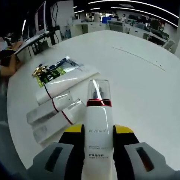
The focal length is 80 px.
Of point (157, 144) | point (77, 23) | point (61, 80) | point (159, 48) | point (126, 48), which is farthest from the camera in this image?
point (77, 23)

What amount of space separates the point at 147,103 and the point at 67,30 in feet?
14.222

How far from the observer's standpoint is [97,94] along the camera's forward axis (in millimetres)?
116

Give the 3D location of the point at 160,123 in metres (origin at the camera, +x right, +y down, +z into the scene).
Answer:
(0.156, 0.077, 0.115)

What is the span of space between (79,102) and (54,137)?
0.091 metres

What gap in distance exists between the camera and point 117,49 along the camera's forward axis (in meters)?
0.342

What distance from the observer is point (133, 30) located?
140.5cm

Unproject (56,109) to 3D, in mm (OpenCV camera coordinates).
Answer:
(-65, 37, 141)

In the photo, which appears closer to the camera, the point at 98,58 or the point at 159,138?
the point at 159,138

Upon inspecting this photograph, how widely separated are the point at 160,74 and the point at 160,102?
0.481ft

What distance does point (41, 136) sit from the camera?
104mm

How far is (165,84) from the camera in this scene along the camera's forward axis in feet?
0.595

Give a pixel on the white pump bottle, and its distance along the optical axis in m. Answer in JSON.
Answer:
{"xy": [98, 127], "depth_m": 0.088}

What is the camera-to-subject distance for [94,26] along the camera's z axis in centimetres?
205.6

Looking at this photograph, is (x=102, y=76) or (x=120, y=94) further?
(x=102, y=76)

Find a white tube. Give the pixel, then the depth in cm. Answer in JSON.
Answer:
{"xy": [65, 84], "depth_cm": 19.0}

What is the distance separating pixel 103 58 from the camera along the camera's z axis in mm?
289

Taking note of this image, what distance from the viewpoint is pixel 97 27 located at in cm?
200.2

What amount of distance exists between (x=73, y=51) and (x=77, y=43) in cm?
13.5
